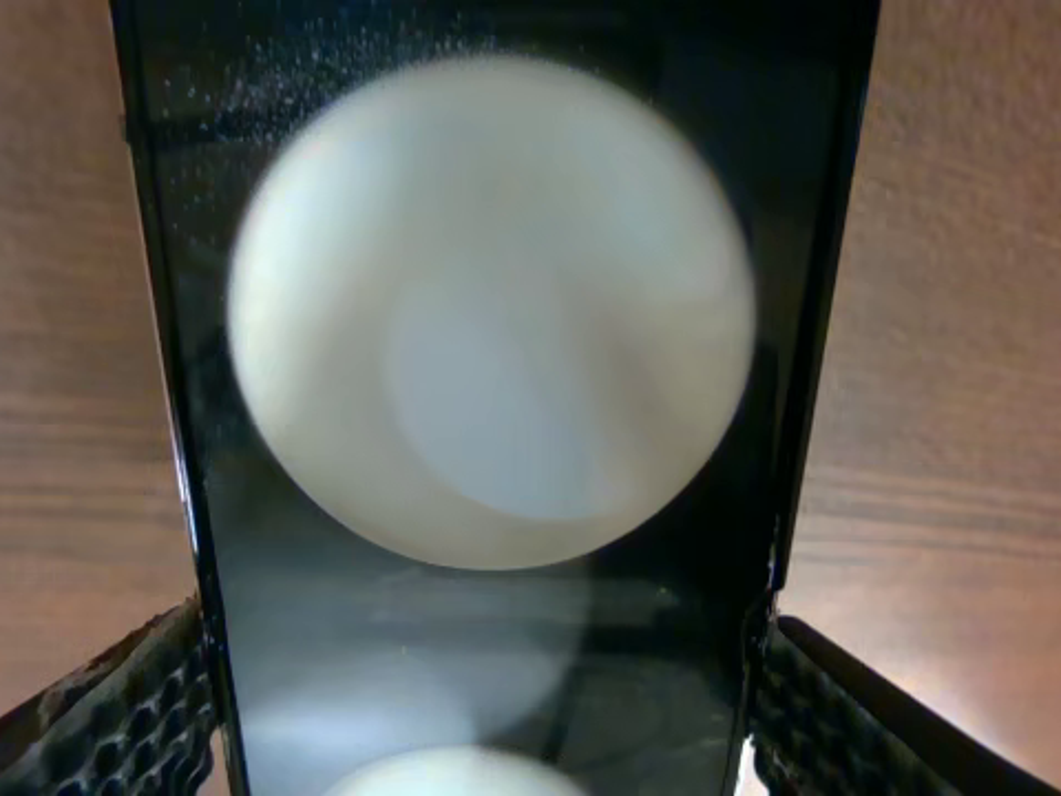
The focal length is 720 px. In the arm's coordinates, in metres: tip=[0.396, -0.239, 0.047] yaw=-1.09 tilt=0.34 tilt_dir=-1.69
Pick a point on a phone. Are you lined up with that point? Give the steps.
Phone: at (573, 664)
Going straight down, the gripper lands at: (491, 652)
Offset right in the picture ≈ 0.009 m
Offset up in the picture ≈ 0.003 m
Picture right, in the arm's axes = (cos(yaw), sin(yaw)) = (cos(-1.09), sin(-1.09)) = (0.462, -0.887)
Picture up, in the arm's axes = (-sin(yaw), cos(yaw)) = (0.887, 0.462)
Move = offset right × picture right + offset up × picture up = 0.009 × (0.462, -0.887) + 0.003 × (0.887, 0.462) = (0.007, -0.007) m
New position = tip + move = (0.396, -0.239) + (0.007, -0.007) = (0.403, -0.246) m
Distance to move = √(0.007² + (-0.007)²) = 0.010 m
Lined up (within 0.02 m)? 0.010 < 0.02, so yes
